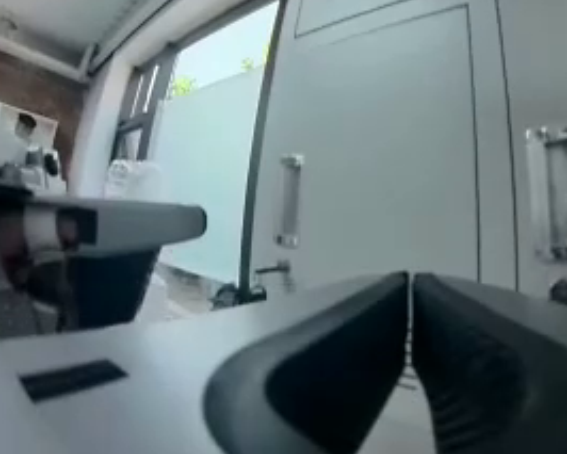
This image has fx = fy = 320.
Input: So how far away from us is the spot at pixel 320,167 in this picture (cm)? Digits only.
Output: 36.0
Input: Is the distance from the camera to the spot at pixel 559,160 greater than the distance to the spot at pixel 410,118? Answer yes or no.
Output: No.
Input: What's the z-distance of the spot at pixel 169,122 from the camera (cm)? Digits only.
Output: 261.2
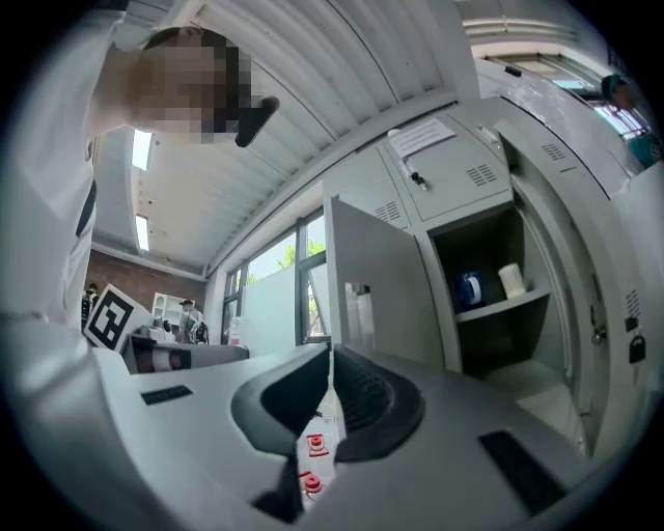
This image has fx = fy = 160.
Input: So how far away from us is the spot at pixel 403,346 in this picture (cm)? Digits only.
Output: 20.6
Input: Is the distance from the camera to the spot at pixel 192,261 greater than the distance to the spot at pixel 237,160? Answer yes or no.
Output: Yes.
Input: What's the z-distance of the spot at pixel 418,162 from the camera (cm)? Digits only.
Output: 40.9
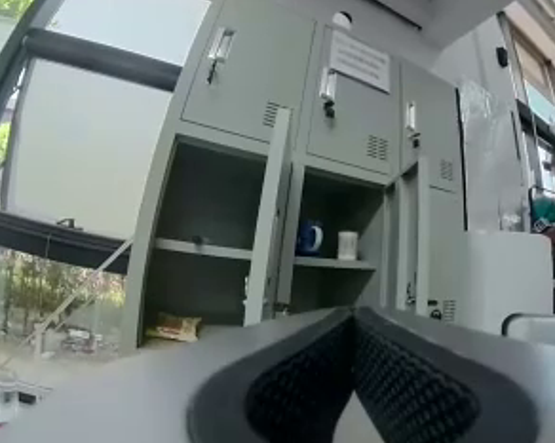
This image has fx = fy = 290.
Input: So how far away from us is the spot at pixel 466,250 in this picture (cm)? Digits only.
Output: 80.8
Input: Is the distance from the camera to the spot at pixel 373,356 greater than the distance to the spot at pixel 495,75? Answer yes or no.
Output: No.
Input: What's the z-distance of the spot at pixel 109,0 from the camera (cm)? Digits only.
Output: 124.4
